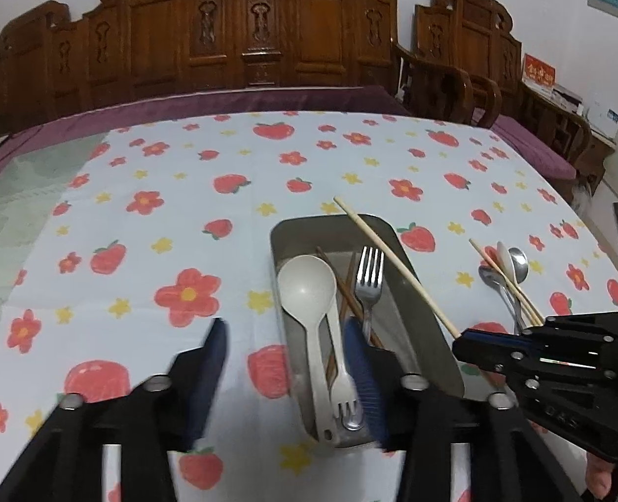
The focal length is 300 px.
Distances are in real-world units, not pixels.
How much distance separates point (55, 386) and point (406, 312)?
351 millimetres

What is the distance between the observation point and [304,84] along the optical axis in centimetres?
114.1

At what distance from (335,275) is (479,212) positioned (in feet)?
0.937

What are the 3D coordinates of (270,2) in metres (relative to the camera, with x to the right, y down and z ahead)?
(-0.135, -1.019, 0.929)

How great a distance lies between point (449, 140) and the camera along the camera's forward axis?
0.615 metres

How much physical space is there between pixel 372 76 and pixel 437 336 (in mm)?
1260

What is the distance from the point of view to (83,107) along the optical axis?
981 millimetres

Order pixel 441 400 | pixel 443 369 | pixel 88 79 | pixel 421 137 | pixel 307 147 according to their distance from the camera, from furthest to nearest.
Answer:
pixel 88 79, pixel 421 137, pixel 307 147, pixel 443 369, pixel 441 400

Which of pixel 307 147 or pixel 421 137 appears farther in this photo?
pixel 421 137

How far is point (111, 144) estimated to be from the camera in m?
0.511

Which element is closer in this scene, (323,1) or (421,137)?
(421,137)

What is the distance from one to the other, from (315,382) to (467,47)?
1.630m

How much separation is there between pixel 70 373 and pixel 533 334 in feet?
1.247

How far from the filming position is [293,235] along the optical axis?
0.995 feet

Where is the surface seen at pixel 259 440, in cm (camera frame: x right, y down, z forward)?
(-3.5, 14.6, 19.8)

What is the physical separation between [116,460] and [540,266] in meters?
0.552

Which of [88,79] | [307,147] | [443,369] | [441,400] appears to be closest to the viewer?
[441,400]

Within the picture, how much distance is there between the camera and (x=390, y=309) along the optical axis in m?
0.293

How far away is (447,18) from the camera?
1.023 meters

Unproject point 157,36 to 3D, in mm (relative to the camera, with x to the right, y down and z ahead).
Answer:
(-614, -902, 911)

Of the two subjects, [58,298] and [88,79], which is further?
[88,79]

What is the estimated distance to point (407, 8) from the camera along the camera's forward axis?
3.339ft

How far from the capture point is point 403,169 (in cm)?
48.7
